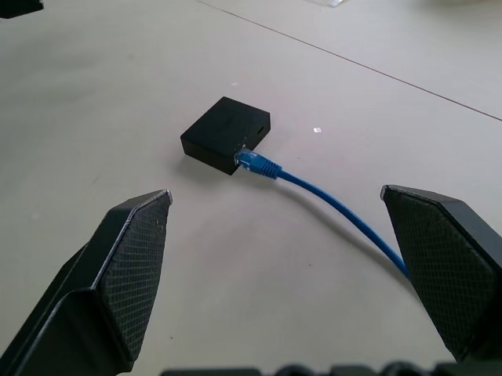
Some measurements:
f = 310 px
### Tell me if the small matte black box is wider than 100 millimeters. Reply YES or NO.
NO.

